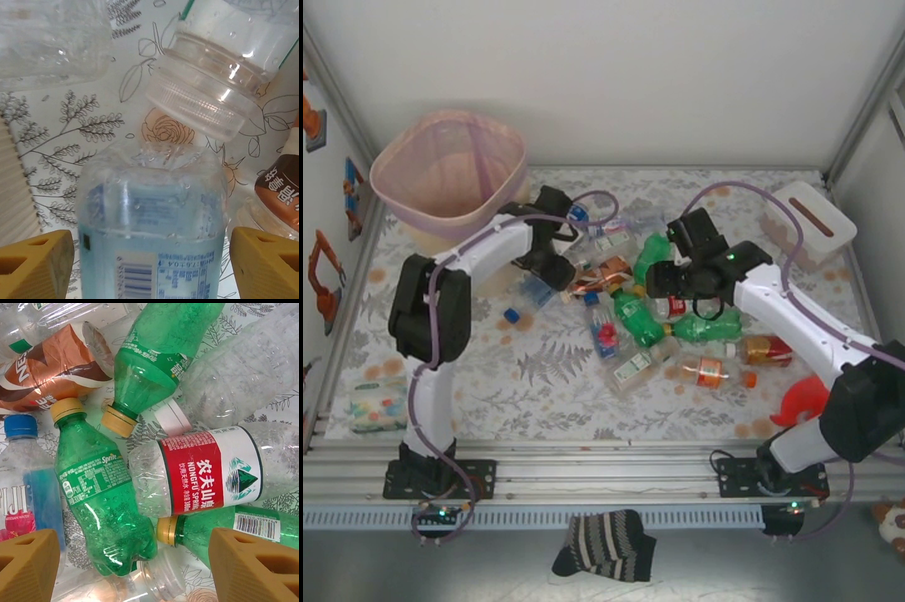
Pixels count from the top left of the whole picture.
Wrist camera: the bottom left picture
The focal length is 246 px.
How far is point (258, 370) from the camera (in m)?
0.175
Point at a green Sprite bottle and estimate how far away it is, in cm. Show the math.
Pixel: (101, 496)
Edges: (62, 398), (132, 569)
Apparent span = √((132 - 62)² + (569 - 398)²) = 185 px
Physical span ≈ 16.1 cm
Depth = focal length × physical span / apparent span = 246 × 16.1 / 185 = 21.4 cm
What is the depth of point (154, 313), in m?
0.195
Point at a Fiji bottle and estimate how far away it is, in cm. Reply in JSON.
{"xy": [20, 496], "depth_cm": 21.1}
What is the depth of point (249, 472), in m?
0.168
